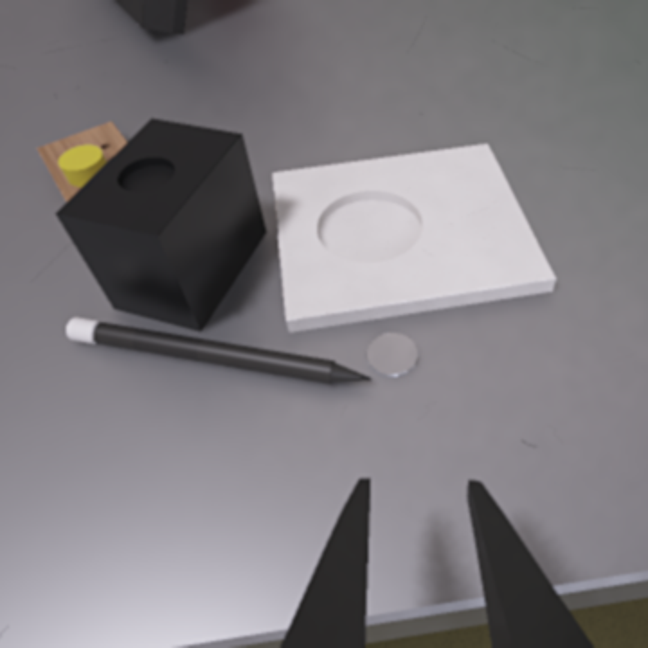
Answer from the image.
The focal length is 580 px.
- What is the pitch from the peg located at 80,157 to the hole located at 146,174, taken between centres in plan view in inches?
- 3in
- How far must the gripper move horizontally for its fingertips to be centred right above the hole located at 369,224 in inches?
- 6in
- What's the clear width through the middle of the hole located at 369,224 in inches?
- 2in
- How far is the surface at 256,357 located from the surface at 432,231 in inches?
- 4in
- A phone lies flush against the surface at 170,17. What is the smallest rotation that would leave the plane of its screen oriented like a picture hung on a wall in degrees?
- 0°
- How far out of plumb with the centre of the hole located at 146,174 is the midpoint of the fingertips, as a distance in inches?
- 6in
